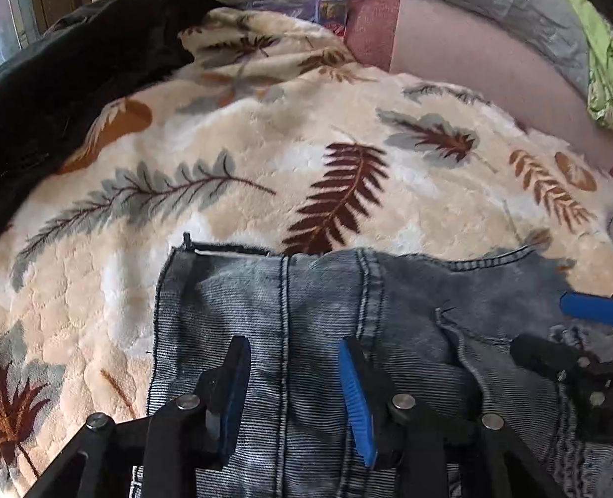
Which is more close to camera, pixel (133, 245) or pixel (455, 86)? Pixel (133, 245) sits closer.
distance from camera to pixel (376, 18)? 17.4 inches.
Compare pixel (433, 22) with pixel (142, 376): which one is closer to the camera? Pixel (142, 376) is the nearer one.
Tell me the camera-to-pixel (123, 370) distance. The camera is 5.4 inches from pixel (123, 370).
